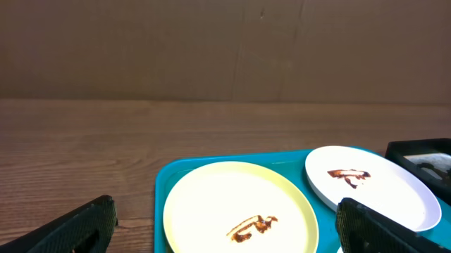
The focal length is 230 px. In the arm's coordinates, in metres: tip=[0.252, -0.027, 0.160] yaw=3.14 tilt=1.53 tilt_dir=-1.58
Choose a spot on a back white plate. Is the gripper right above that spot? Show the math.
Back white plate: at (373, 183)
Spot straight below the gripper: below the picture
Gap right in the picture ≈ 0.261 m
Gap up in the picture ≈ 0.216 m
Picture right, in the arm's axes = (cos(yaw), sin(yaw)) = (cos(3.14), sin(3.14)) = (-1.000, 0.002)
Picture up, in the arm's axes = (-sin(yaw), cos(yaw)) = (-0.002, -1.000)
Move = gap right × picture right + gap up × picture up = 0.261 × (-1.000, 0.002) + 0.216 × (-0.002, -1.000) = (-0.261, -0.215) m
Goal = tip + move = (0.252, -0.027) + (-0.261, -0.215) = (-0.009, -0.242) m
Length of the move = √((-0.261)² + (-0.215)²) = 0.338 m
Lined up (within 0.02 m)? 0.338 ≥ 0.02, so no
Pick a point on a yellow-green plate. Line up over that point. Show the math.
Yellow-green plate: at (211, 190)
Spot straight below the gripper: below the picture
Gap right in the picture ≈ -0.004 m
Gap up in the picture ≈ 0.173 m
Picture right, in the arm's axes = (cos(yaw), sin(yaw)) = (cos(3.14), sin(3.14)) = (-1.000, 0.002)
Picture up, in the arm's axes = (-sin(yaw), cos(yaw)) = (-0.002, -1.000)
Move = gap right × picture right + gap up × picture up = -0.004 × (-1.000, 0.002) + 0.173 × (-0.002, -1.000) = (0.004, -0.173) m
Goal = tip + move = (0.252, -0.027) + (0.004, -0.173) = (0.256, -0.200) m
Length of the move = √(0.004² + (-0.173)²) = 0.173 m
Lined up already (within 0.02 m)? 0.173 ≥ 0.02, so no
